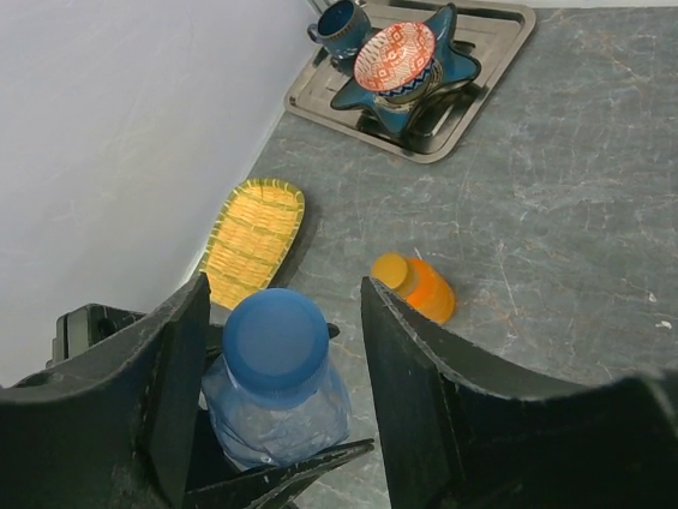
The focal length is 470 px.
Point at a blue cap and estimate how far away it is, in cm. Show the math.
Pixel: (276, 331)
Endpoints: (276, 288), (276, 407)
Apparent span = 407 - 288 = 119 px
Real span ≈ 3.9 cm
Distance from the camera = focal length × real span / apparent span = 470 × 3.9 / 119 = 15.4 cm
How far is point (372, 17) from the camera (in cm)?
79.7
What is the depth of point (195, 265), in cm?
87.6
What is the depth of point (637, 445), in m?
0.036
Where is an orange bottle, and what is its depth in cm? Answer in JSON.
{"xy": [415, 281], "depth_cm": 46.0}
